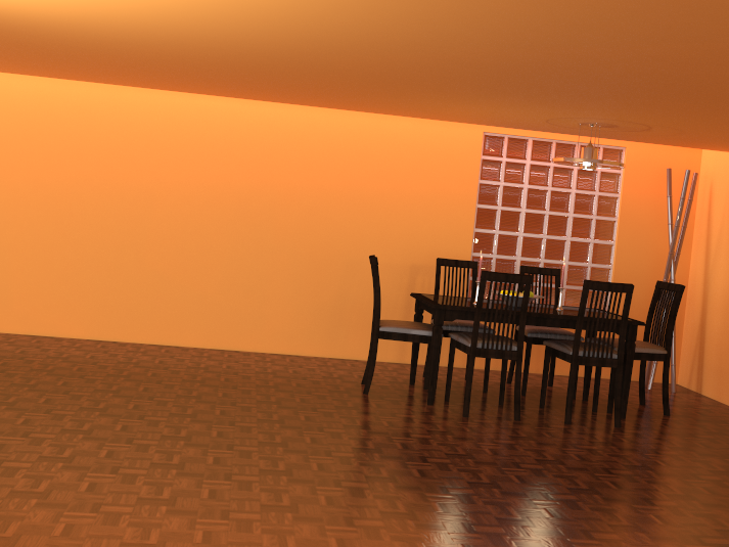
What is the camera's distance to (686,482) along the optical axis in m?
4.05

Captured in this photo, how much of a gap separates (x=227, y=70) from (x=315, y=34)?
50.5 inches

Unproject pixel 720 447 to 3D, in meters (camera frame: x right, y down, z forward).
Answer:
(1.87, 0.91, 4.82)

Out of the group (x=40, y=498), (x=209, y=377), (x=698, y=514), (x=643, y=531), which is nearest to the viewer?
(x=40, y=498)

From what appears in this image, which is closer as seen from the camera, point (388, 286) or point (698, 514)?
point (698, 514)

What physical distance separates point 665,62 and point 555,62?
1.39ft

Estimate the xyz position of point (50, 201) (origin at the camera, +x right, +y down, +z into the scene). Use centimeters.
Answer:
(-214, -49, 616)

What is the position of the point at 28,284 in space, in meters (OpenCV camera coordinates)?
(-2.30, 0.08, 6.19)

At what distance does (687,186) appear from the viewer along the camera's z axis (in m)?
6.31

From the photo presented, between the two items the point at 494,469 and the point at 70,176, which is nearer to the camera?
the point at 494,469

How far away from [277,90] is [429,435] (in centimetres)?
219

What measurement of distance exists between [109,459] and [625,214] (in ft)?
14.6

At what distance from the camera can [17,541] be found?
8.70ft

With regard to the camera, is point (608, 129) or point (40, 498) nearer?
point (40, 498)

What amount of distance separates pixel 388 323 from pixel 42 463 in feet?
7.88

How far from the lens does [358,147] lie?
640 centimetres

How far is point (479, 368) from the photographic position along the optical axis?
261 inches

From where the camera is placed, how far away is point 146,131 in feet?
20.4

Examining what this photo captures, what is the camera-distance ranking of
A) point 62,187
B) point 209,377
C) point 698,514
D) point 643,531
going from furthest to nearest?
1. point 62,187
2. point 209,377
3. point 698,514
4. point 643,531

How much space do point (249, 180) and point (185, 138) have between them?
528 millimetres

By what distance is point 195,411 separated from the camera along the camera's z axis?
176 inches

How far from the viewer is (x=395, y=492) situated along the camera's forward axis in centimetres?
348

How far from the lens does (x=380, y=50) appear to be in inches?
145
